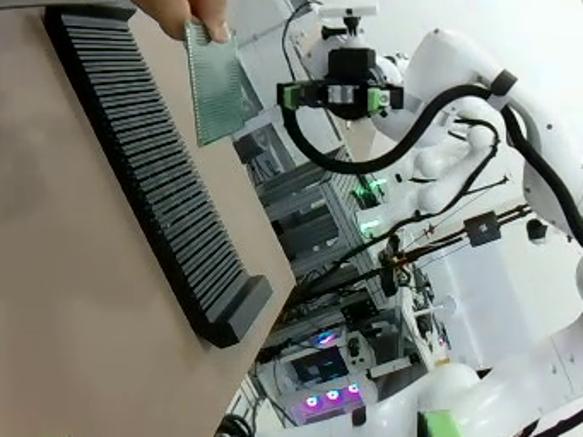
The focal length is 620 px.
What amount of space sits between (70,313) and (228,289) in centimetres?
30.0

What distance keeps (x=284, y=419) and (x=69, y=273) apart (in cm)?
72.0

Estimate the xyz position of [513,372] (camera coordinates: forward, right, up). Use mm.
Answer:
(861, 333, -223)

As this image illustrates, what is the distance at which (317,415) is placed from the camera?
115.35 inches

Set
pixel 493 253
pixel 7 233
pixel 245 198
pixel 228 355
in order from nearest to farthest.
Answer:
pixel 7 233 < pixel 228 355 < pixel 245 198 < pixel 493 253

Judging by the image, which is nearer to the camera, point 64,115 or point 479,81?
point 64,115

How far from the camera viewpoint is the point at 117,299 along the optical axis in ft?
1.982

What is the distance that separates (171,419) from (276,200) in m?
2.295

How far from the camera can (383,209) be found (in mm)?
2764

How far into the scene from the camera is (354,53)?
0.748 m

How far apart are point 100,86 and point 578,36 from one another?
12.799ft

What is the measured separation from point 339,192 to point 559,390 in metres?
1.943

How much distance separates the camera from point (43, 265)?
517mm

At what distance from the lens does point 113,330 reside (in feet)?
1.891

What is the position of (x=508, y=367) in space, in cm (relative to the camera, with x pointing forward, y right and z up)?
(87.6, 33.0, -21.9)

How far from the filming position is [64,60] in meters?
0.677

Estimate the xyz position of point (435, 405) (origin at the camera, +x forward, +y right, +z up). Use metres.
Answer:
(0.915, 0.227, -0.286)

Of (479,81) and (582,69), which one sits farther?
(582,69)

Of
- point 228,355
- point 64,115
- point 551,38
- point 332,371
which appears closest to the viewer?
point 64,115

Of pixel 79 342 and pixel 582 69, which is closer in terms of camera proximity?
pixel 79 342

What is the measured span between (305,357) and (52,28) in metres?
2.400

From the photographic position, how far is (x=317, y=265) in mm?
2735

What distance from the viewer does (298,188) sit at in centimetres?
288.2
